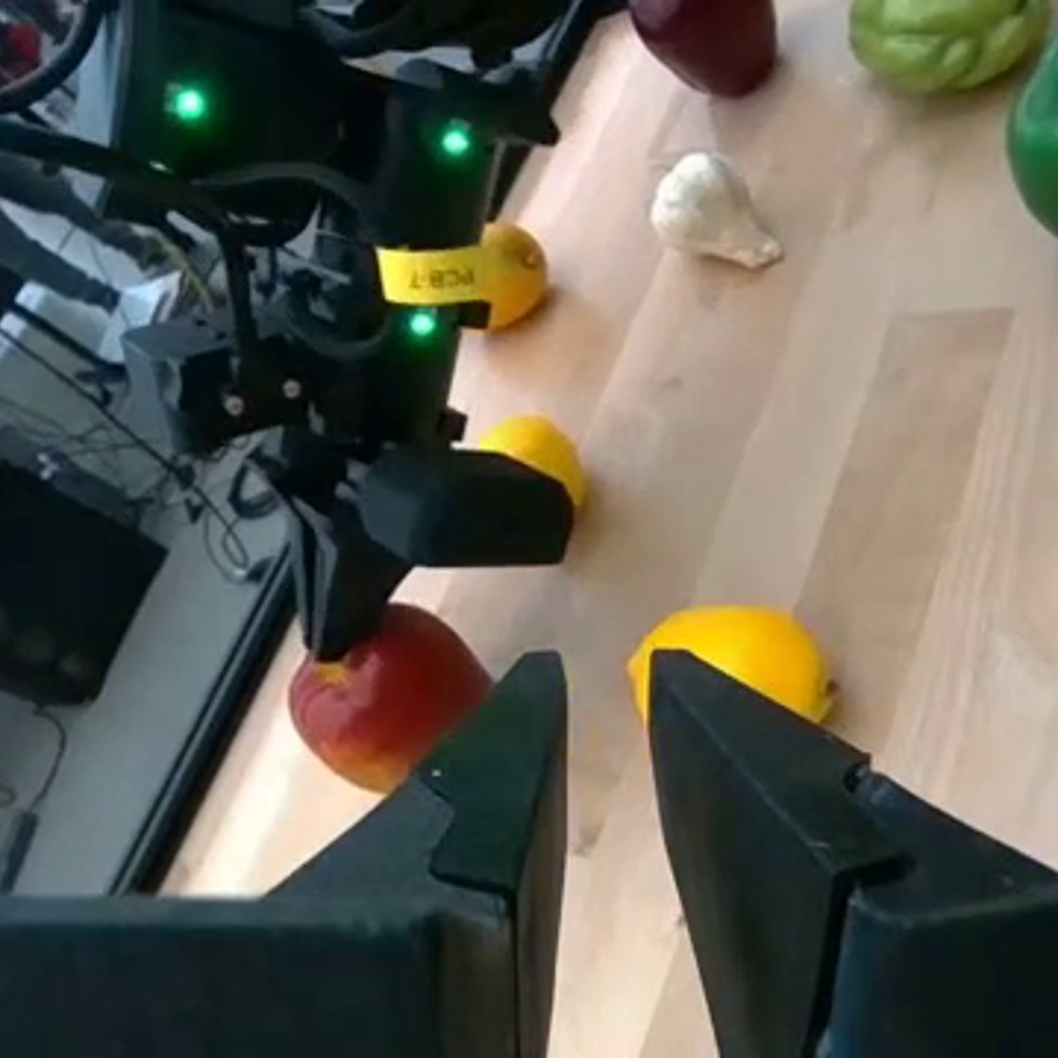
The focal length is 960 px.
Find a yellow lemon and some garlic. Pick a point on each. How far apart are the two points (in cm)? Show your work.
Yellow lemon: at (539, 439), depth ≈ 43.8 cm
Garlic: at (700, 201), depth ≈ 45.4 cm
Gap in the image plane ≈ 13.9 cm
Depth gap = 45.4 - 43.8 = 1.6 cm
Straight-line distance = √(gap in the image plane² + depth gap²) = √(13.9² + 1.6²) = 14.0 cm
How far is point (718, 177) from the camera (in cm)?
45.3
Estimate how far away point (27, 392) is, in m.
2.957
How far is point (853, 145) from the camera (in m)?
0.462
